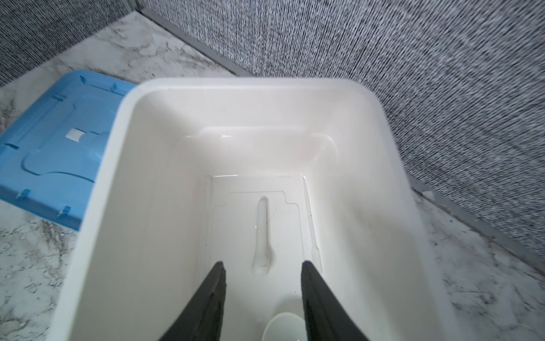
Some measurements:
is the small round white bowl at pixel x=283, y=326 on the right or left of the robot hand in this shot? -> right
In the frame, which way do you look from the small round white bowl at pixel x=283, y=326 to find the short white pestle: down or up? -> up
